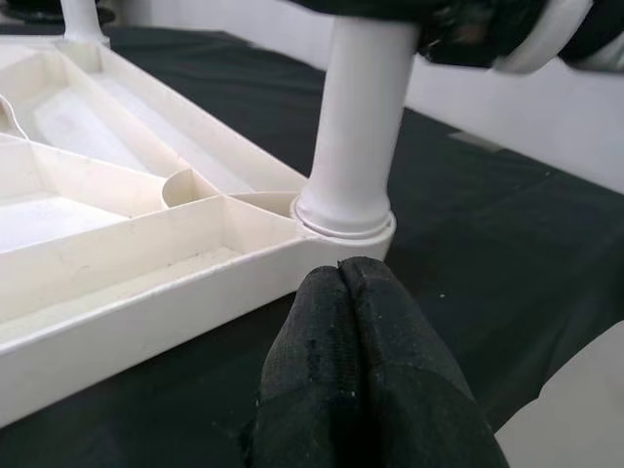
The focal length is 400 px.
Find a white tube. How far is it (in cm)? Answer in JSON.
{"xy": [343, 202], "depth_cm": 20.8}
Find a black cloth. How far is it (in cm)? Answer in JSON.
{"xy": [508, 248], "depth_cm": 28.8}
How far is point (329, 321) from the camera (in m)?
0.069
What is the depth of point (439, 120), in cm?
53.6
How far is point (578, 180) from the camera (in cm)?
41.4
